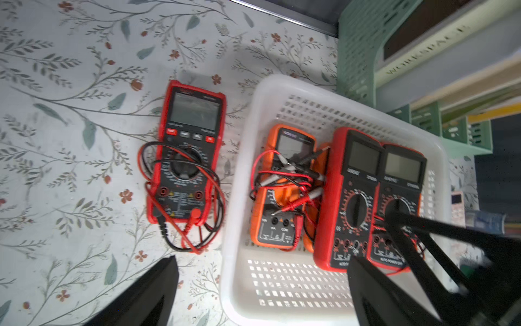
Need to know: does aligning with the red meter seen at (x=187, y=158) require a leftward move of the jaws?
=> Yes
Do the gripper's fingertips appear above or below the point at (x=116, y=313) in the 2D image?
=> Above
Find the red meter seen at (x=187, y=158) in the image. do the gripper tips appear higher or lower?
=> Lower
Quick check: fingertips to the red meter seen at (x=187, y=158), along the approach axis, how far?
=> 14.0 cm
